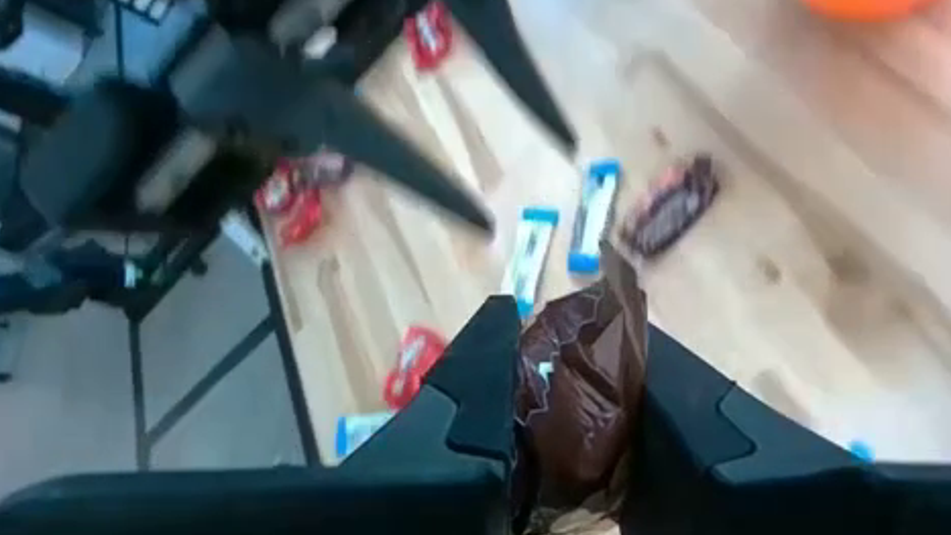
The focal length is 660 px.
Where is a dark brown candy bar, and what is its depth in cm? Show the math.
Position in the image: (664, 216)
Endpoints: (652, 187), (691, 223)
Apparent size = sqrt((691 - 652)**2 + (223 - 187)**2) = 53 px
Real size ~ 4.1 cm
Distance from the camera = focal length * real size / apparent size = 660 * 4.1 / 53 = 51.1 cm
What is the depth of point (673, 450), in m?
0.07
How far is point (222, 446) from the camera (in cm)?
217.3
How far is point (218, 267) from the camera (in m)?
2.55
